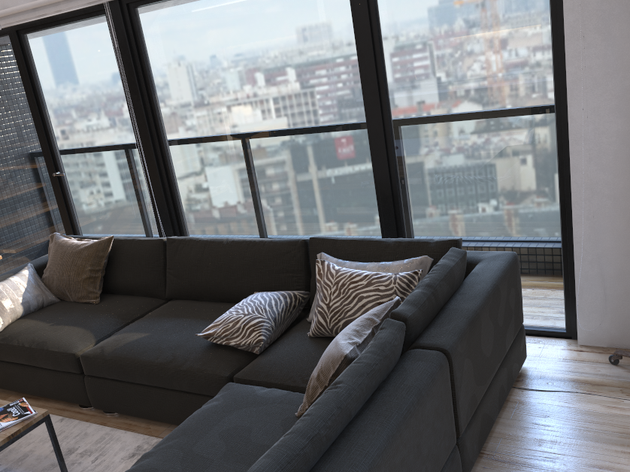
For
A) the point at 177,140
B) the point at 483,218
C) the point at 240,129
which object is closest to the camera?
the point at 483,218

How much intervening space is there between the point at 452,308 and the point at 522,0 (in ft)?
4.79

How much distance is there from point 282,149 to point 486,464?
6.89ft

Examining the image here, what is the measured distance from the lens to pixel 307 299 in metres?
3.30

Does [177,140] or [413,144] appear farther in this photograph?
[177,140]

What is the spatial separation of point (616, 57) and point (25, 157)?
4.08m

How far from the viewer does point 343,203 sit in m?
3.80

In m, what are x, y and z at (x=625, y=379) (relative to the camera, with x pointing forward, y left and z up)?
(2.94, -1.37, -0.64)

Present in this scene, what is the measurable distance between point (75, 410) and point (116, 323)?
19.6 inches

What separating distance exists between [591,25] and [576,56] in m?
0.13

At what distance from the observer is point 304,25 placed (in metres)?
3.56

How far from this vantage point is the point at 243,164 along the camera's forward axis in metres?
4.06

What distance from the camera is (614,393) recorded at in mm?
2856

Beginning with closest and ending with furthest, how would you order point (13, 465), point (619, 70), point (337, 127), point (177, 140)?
1. point (619, 70)
2. point (13, 465)
3. point (337, 127)
4. point (177, 140)

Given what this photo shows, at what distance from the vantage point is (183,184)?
4345 mm

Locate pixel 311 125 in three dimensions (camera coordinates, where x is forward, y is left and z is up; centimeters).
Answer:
(374, 2, 62)

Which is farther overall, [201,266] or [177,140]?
[177,140]

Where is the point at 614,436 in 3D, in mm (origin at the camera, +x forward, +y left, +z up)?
(2581, -1163, -778)

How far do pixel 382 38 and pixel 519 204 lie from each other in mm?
1074

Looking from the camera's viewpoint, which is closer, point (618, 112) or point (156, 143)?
point (618, 112)

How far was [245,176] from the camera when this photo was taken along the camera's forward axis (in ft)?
13.4

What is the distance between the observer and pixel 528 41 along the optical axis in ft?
10.0

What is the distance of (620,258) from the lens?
3.08 meters
